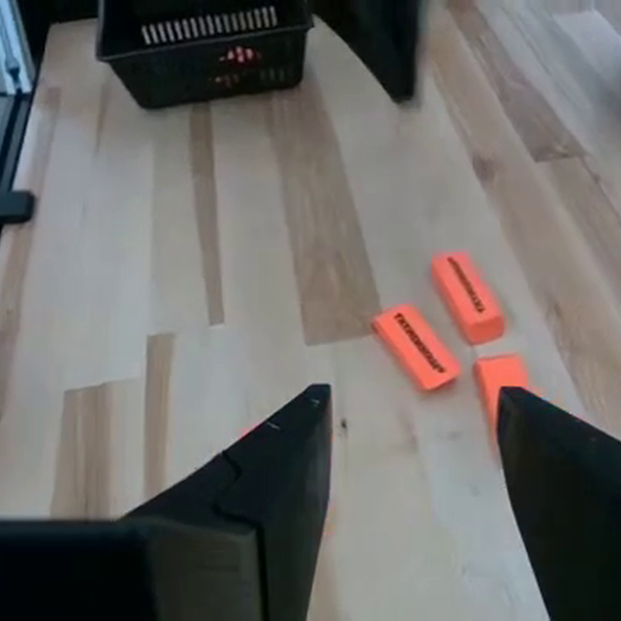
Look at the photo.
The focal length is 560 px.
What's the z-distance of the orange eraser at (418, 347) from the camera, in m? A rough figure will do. That's 0.29 m.
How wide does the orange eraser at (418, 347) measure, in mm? It's about 24 mm across.
